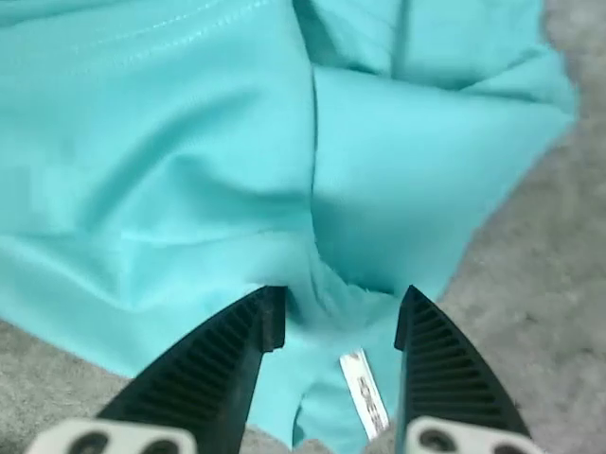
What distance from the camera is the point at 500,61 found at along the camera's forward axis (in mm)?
135

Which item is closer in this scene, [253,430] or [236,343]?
[236,343]

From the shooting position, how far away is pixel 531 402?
216 mm

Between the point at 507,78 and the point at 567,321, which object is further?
the point at 567,321

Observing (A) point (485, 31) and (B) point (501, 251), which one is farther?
(B) point (501, 251)

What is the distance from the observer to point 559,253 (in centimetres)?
17.6

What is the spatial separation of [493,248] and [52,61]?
0.572 ft

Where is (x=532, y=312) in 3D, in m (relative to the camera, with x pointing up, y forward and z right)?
(-0.039, 0.190, 0.103)

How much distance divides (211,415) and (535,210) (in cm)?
14.4

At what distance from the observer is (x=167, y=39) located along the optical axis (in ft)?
0.441

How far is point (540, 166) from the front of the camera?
0.159 meters

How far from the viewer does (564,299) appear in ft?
0.610

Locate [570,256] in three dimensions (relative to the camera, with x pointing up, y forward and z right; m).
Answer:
(-0.014, 0.176, 0.111)

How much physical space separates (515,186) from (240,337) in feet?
0.390

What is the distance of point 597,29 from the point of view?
5.46 inches

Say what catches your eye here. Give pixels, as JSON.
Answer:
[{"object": "teal shirt", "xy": [188, 142]}]

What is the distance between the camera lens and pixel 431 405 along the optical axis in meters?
0.082

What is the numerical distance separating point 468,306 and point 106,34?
0.571 ft
